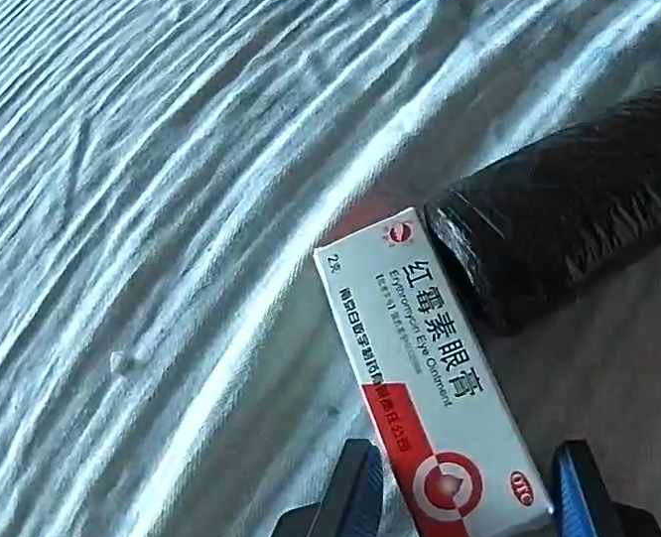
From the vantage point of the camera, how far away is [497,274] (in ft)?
0.383

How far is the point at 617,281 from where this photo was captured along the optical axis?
0.439 ft

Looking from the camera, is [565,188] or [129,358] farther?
[129,358]

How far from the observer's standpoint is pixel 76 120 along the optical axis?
0.662ft

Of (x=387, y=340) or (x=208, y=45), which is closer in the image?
(x=387, y=340)

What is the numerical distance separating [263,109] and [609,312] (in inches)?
4.53

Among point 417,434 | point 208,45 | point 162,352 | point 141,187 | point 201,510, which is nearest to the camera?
point 417,434

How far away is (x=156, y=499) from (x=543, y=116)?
5.59 inches

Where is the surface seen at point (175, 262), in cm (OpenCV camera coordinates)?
(-4.3, -0.2, 16.5)

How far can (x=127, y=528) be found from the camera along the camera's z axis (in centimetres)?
13.5

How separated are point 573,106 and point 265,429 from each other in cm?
11.8

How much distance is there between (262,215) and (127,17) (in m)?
0.124

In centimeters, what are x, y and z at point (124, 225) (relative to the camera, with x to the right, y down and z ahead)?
(-6.1, -1.3, 17.5)

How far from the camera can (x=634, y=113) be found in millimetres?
125

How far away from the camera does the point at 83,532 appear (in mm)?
137

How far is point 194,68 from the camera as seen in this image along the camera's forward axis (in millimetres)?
198

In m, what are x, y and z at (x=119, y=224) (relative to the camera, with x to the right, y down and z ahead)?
(-0.063, -0.013, 0.175)

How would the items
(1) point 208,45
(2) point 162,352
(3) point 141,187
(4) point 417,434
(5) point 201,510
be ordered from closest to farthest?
(4) point 417,434 → (5) point 201,510 → (2) point 162,352 → (3) point 141,187 → (1) point 208,45

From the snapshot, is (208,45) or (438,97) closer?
(438,97)

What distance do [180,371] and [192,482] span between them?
28mm

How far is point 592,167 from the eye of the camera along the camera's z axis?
0.119 meters

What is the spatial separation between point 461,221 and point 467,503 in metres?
0.056

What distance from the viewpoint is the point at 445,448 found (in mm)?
107
